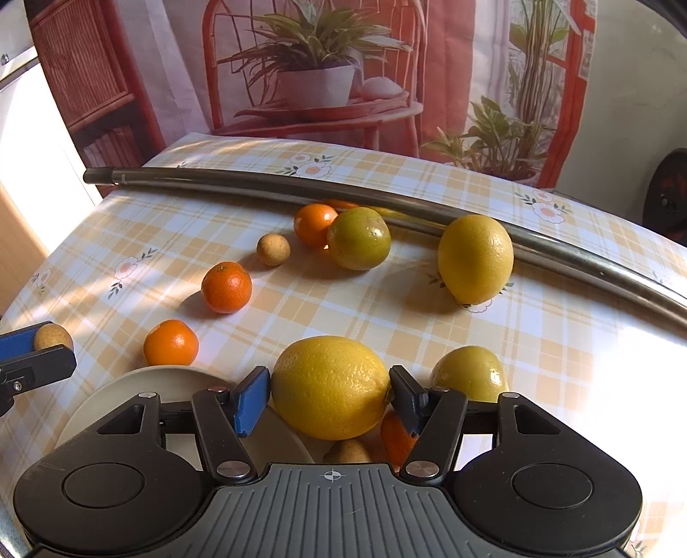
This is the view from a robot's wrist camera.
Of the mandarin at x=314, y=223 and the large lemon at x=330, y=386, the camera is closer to the large lemon.
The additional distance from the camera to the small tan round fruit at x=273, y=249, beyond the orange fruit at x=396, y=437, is 10 cm.
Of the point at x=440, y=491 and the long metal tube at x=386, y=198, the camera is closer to the point at x=440, y=491.
